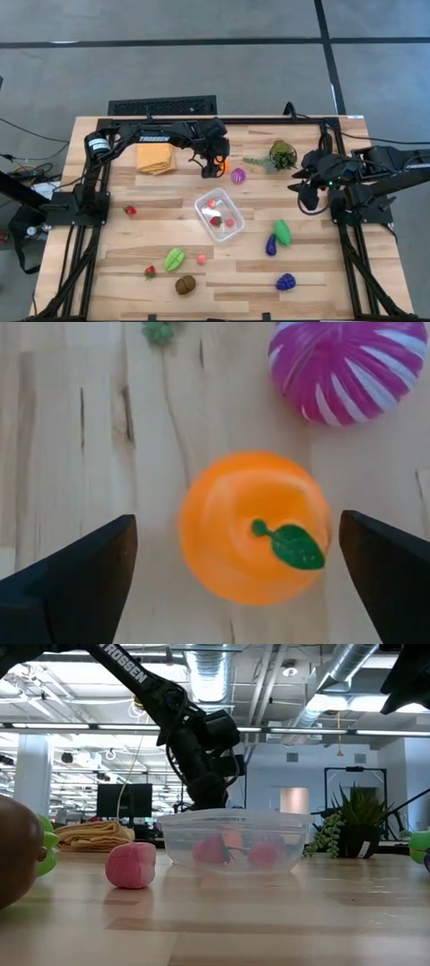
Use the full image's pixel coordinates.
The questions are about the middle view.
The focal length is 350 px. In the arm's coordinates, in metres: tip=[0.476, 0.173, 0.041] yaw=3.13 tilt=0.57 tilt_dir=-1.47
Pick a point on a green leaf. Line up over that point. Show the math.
Green leaf: at (255, 526)
Going straight down, the gripper lands at: (236, 528)
Error right in the image ≈ 0.006 m
Error up in the image ≈ 0.000 m
Image right, in the arm's axes = (cos(yaw), sin(yaw)) = (cos(3.13), sin(3.13)) = (-1.000, 0.012)
Image up, in the arm's axes = (-sin(yaw), cos(yaw)) = (-0.012, -1.000)
Move = error right × image right + error up × image up = 0.006 × (-1.000, 0.012) + 0.000 × (-0.012, -1.000) = (-0.006, 0.000) m
Goal = tip + move = (0.476, 0.173) + (-0.006, 0.000) = (0.470, 0.173) m
Distance to move = √((-0.006)² + 0.000²) = 0.006 m
Already lined up (within 0.02 m)? 0.006 < 0.02, so yes
